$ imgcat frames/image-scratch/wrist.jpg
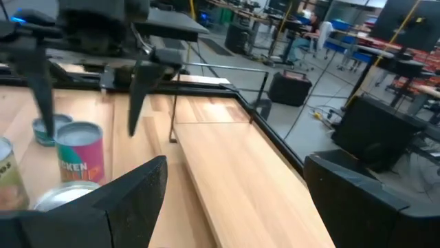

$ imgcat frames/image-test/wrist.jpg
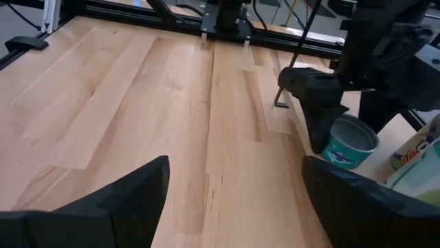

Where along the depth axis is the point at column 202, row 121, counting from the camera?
About 1.1 feet.
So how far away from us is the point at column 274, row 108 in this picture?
About 1.3 feet.
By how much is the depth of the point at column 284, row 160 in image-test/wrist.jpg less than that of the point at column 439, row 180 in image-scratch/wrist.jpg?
6.2 feet.
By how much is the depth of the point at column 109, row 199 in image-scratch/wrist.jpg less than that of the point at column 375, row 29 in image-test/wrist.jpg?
0.5 feet.
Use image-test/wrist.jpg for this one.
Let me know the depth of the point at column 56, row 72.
About 1.2 feet.
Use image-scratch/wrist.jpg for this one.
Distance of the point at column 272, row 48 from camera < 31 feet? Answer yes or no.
Yes.
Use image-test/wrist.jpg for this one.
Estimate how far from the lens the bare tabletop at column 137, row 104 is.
About 1.1 feet.
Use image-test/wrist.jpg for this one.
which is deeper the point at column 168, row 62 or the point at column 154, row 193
The point at column 168, row 62.
